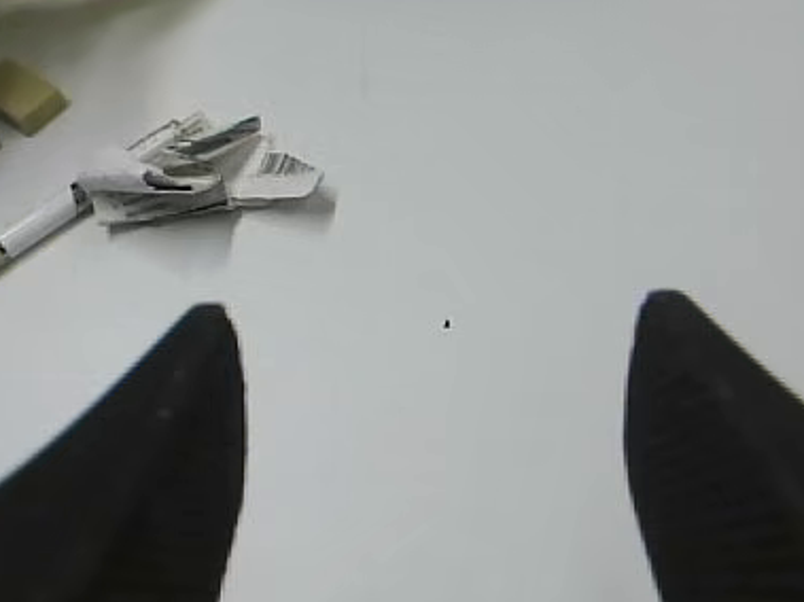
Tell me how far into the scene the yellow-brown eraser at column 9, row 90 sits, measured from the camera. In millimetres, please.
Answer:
432
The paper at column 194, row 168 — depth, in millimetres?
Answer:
412
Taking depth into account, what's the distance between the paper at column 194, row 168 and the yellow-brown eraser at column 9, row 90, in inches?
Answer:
3.5
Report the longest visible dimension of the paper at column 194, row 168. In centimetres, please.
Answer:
7.8
